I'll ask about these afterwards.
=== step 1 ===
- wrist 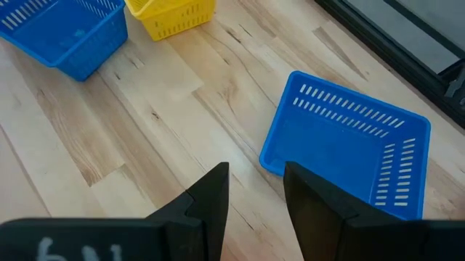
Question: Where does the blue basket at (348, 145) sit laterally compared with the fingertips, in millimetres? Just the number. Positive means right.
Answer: +126

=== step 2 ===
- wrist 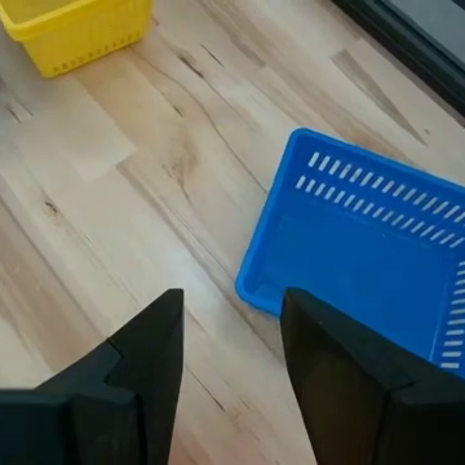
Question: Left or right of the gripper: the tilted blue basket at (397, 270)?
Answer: right

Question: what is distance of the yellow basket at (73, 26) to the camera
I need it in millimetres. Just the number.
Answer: 283

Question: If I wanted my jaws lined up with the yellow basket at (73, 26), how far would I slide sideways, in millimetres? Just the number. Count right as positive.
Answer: -91

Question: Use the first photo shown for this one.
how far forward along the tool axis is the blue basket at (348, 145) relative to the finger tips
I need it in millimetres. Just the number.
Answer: 164

